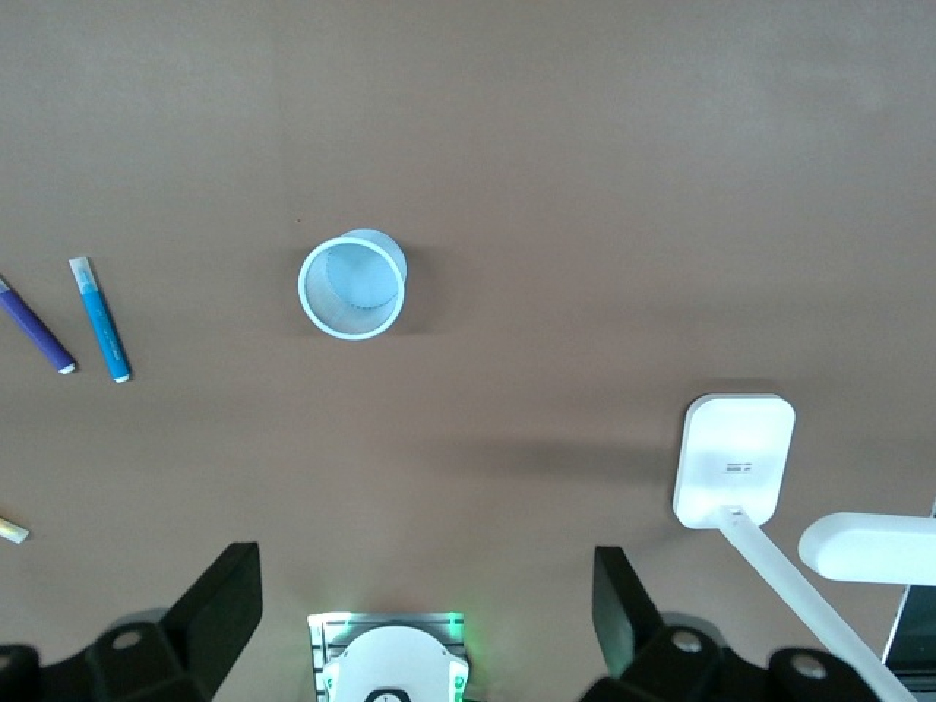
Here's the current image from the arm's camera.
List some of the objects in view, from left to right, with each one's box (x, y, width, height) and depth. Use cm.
purple marker: [0, 278, 76, 96]; 56.5 cm
blue marker: [69, 257, 61, 126]; 57.0 cm
light blue cup: [298, 228, 109, 113]; 57.5 cm
white desk lamp: [674, 395, 242, 307]; 63.9 cm
white desk lamp: [799, 513, 137, 73]; 32.3 cm

